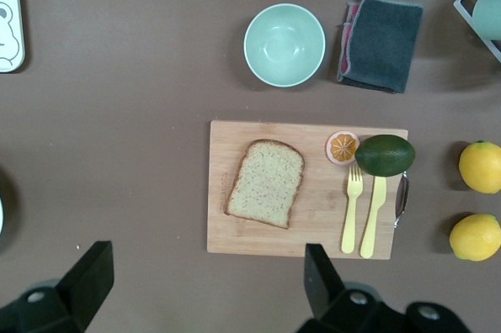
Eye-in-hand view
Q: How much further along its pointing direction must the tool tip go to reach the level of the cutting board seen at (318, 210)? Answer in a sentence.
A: Depth-wise, along the approach, the cutting board seen at (318, 210) lies in front of the fingers by 39.1 centimetres.
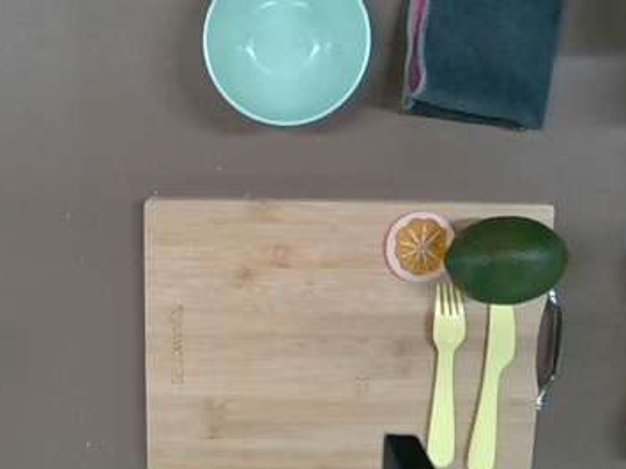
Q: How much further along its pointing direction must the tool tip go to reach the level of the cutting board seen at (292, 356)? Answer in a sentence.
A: Depth-wise, along the approach, the cutting board seen at (292, 356) lies in front of the fingers by 39.4 centimetres.
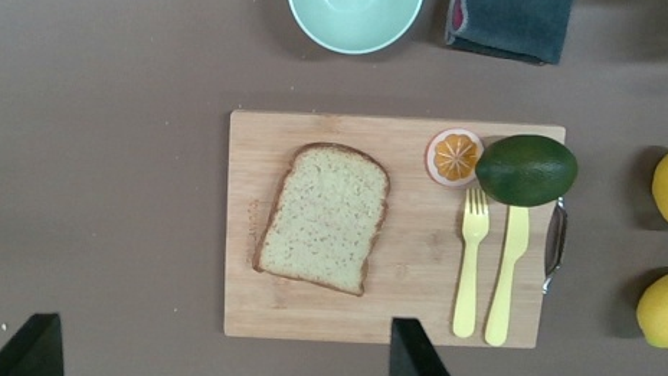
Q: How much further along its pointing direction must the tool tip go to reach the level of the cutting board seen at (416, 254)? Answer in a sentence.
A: Depth-wise, along the approach, the cutting board seen at (416, 254) lies in front of the fingers by 39.3 centimetres.
